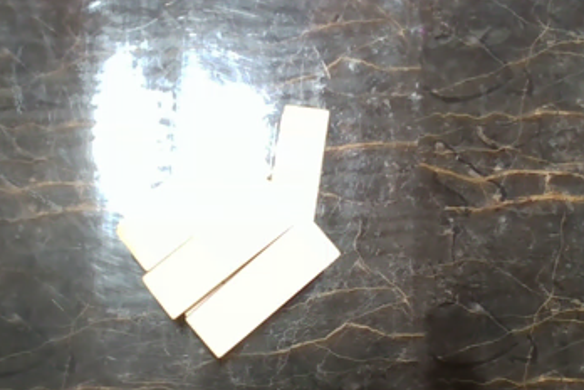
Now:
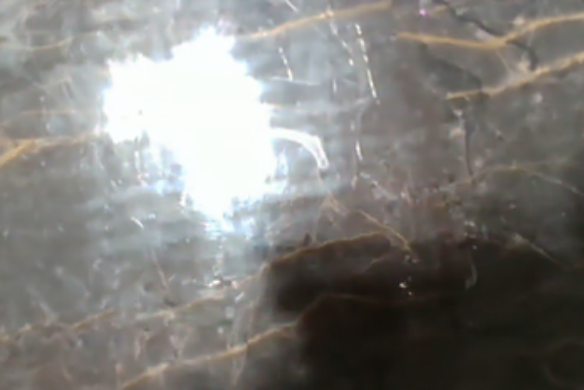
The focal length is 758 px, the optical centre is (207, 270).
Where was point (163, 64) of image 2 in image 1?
out of view
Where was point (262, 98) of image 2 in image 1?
out of view
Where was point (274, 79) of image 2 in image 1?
out of view
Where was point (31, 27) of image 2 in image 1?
out of view
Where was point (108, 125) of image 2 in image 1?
out of view
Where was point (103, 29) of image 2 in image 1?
out of view
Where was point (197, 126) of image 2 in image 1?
out of view
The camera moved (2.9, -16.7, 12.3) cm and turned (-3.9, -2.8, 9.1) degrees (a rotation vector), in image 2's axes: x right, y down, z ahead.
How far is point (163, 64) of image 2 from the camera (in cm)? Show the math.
Match in image 1: out of view, so can't triangulate
Estimated depth: about 27.9 cm
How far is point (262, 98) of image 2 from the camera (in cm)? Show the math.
Match in image 1: out of view, so can't triangulate
Estimated depth: about 27.9 cm
